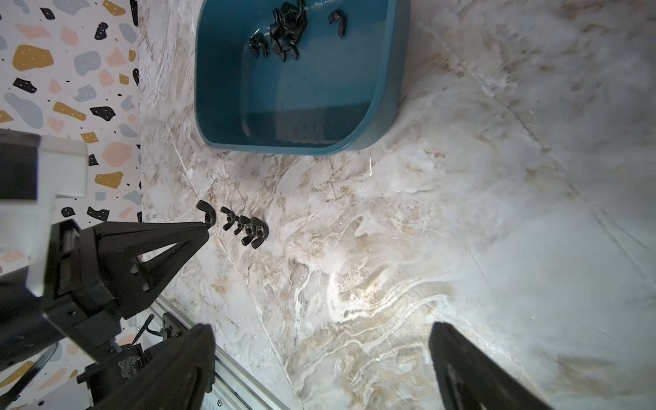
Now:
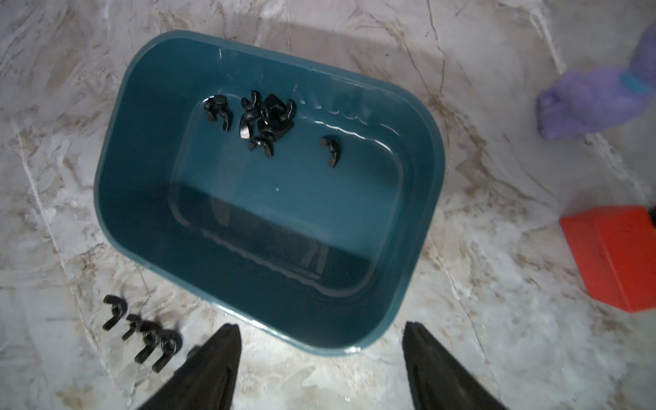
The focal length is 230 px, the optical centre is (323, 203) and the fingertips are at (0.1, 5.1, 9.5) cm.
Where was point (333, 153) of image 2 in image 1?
[340, 22]
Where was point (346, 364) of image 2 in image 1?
[388, 205]
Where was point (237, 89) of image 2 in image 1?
[266, 18]
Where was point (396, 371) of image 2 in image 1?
[437, 197]
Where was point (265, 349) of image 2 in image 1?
[321, 215]
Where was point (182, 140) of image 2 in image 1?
[242, 79]
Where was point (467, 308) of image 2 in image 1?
[505, 100]
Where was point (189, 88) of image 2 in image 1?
[236, 35]
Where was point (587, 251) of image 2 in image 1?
out of view
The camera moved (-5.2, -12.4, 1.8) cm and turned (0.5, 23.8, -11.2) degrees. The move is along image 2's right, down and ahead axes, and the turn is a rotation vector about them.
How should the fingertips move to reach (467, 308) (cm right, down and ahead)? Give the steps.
Match in image 1: (505, 100)
Lens distortion: small, but non-square pixels can throw off triangulation
Estimated depth ~ 18.3 cm
Right of the camera ~ 11.5 cm
Down from the camera ~ 7.8 cm
From the fingertips = (right, down, depth) - fingertips = (11.5, 7.8, 18.3) - (0.1, 5.1, 9.5) = (11.4, 2.7, 8.8) cm
Between the fingers? no
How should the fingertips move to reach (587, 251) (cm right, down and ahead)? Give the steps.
Match in image 1: out of view, so can't triangulate
Estimated depth ~ 15.6 cm
Right of the camera ~ 18.0 cm
Down from the camera ~ 3.1 cm
From the fingertips = (right, down, depth) - fingertips = (18.0, 3.1, 15.6) - (0.1, 5.1, 9.5) = (17.9, -2.0, 6.1) cm
Between the fingers? no
